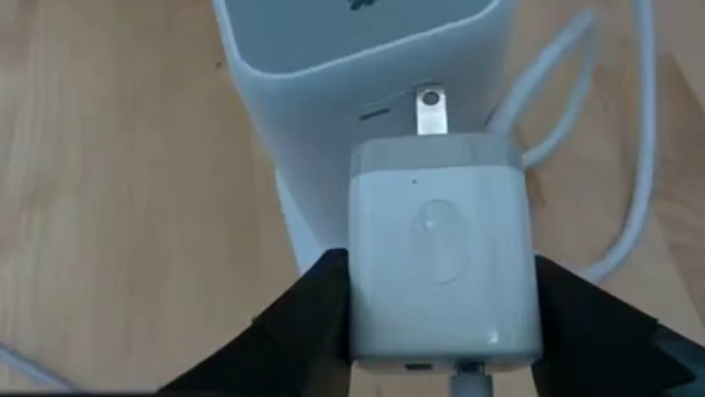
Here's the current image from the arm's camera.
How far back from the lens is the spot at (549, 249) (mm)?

The camera is 233 mm from the spot at (549, 249).

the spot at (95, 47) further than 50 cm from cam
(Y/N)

N

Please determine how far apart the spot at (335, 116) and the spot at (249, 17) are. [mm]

The distance is about 28 mm.

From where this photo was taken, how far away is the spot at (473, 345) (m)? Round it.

0.08 m or so.

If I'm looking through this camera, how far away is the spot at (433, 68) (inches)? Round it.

Around 4 in.

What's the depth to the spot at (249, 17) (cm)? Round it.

Looks like 11 cm.

